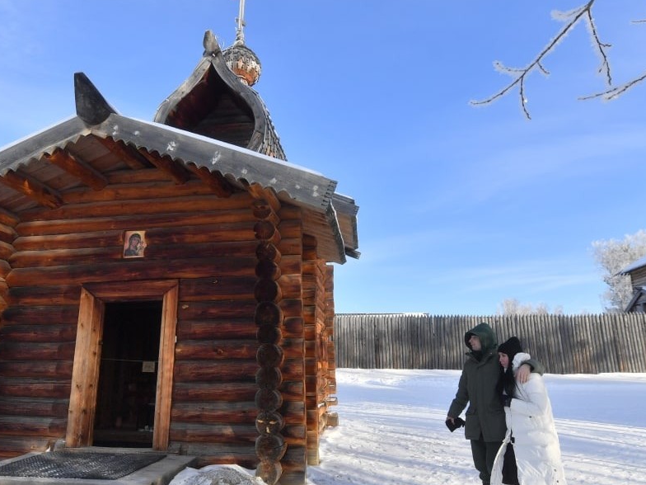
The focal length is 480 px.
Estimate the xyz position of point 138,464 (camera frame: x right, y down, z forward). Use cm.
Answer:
(-202, 242, 502)

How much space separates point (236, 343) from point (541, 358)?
61.0 ft

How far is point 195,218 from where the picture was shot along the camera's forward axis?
636 cm

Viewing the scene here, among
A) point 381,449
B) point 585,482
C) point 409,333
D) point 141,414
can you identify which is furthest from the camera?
point 409,333

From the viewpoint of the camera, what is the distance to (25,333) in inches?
251

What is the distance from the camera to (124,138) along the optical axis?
5631 millimetres

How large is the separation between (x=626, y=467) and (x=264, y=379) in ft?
17.0

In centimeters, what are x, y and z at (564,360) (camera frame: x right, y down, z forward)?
(1013, 502, 2077)

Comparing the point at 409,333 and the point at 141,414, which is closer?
the point at 141,414

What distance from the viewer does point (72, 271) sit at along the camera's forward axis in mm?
6479

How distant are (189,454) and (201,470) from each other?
630 millimetres

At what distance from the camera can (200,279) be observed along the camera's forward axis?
6.18 metres

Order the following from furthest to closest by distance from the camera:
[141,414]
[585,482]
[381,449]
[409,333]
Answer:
[409,333] → [141,414] → [381,449] → [585,482]

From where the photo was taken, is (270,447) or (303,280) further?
(303,280)

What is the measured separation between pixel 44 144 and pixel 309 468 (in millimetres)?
5414

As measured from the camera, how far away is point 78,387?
6.04 metres

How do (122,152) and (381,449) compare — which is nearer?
(122,152)

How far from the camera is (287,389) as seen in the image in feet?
18.7

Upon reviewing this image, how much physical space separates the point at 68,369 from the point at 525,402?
5.51 m

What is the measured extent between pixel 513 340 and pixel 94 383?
17.3ft

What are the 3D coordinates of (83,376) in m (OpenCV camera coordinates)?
(-3.18, 1.78, 6.10)

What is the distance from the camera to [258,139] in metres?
8.34

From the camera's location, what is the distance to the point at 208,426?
5679 mm
